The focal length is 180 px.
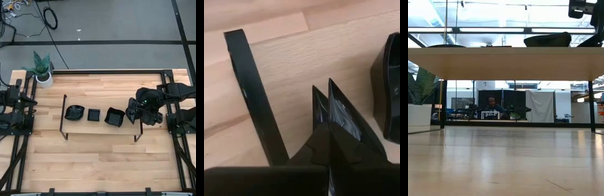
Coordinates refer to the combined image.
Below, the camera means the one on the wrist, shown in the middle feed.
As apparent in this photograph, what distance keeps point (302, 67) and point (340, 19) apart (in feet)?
0.75

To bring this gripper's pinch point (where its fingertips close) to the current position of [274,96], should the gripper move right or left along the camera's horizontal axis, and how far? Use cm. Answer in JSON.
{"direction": "left", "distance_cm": 3.8}

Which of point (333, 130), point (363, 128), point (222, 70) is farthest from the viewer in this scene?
point (222, 70)

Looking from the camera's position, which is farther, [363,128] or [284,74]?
[284,74]

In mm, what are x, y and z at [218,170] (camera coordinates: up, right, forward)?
(-14, -16, 35)

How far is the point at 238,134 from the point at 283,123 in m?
0.16

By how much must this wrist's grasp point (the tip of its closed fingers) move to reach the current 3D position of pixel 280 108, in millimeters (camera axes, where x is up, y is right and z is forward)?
(11, -33, 32)

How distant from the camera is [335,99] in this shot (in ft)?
0.38

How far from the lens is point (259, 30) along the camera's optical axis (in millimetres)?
280

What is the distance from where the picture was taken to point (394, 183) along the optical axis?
36 millimetres

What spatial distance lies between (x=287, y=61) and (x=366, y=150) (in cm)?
9.6

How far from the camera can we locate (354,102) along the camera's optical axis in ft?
0.52

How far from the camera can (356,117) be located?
0.386 feet

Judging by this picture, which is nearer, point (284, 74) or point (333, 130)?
point (333, 130)

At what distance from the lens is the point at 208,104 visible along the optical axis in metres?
0.26

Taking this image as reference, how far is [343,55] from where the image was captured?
0.16 m

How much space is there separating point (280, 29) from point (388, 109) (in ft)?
0.73

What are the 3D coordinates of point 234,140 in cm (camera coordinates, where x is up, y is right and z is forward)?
(-6.4, -10.1, 27.0)

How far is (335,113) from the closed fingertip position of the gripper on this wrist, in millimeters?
13

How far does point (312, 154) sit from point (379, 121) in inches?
4.23

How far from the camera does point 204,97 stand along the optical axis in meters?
0.26

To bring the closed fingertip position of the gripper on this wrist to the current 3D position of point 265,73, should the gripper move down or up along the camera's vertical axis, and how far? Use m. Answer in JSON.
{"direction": "up", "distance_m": 0.038}

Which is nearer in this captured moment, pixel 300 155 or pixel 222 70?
pixel 300 155

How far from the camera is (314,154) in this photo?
6.5cm

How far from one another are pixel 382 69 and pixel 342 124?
0.06m

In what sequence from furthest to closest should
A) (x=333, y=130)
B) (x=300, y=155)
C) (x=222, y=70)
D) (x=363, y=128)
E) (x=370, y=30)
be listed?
(x=222, y=70)
(x=370, y=30)
(x=363, y=128)
(x=333, y=130)
(x=300, y=155)

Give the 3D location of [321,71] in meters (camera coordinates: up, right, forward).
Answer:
(0.022, 0.017, 0.150)
